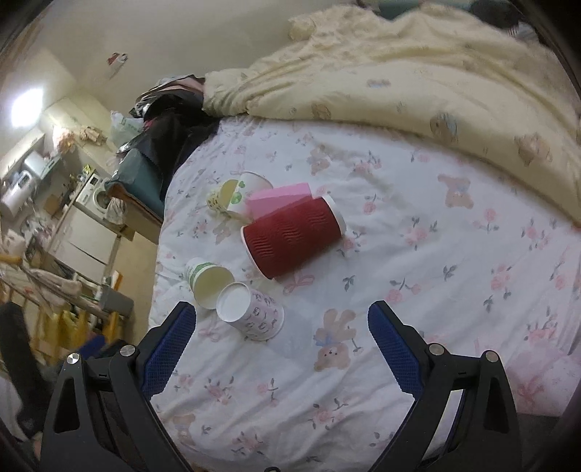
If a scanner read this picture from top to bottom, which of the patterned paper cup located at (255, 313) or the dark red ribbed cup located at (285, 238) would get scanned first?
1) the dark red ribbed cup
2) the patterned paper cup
1) the dark red ribbed cup
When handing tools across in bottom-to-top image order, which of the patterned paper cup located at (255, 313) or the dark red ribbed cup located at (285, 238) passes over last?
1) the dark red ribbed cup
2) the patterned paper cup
1) the dark red ribbed cup
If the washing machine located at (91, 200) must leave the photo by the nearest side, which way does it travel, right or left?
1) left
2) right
1) left
